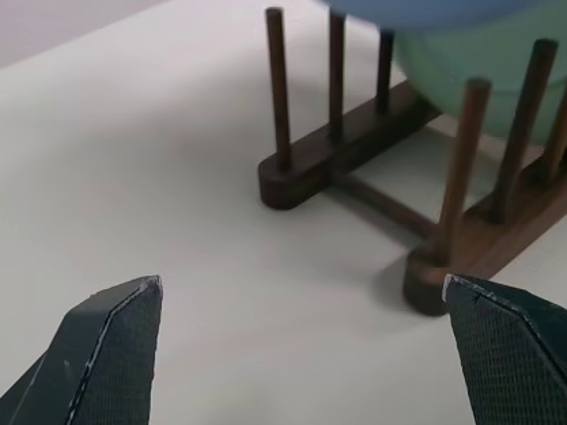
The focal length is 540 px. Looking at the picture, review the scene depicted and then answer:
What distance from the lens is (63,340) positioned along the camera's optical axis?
0.071 metres

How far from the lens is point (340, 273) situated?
232 mm

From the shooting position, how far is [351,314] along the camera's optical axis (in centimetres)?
21.4

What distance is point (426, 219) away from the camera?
0.818ft

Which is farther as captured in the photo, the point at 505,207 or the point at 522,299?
the point at 505,207

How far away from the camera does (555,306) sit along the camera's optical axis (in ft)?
0.266

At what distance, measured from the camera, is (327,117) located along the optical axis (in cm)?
33.3

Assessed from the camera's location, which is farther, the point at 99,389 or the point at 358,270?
the point at 358,270

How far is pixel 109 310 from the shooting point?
0.253ft

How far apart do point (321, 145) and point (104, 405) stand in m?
0.233

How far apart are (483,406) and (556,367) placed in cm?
2.4

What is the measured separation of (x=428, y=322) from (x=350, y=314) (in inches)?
1.18

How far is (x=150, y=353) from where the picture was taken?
0.092 metres

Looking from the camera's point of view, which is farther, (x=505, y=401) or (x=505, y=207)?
(x=505, y=207)

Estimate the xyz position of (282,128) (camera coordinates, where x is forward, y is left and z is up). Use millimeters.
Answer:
(259, 1, 39)

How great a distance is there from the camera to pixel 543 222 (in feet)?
0.797

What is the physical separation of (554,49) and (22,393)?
0.629 feet

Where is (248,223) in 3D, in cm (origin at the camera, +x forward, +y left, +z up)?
(26.2, 1.7, -0.6)

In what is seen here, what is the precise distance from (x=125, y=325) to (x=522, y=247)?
0.664ft

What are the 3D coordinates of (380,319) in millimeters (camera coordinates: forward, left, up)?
(211, -37, -42)
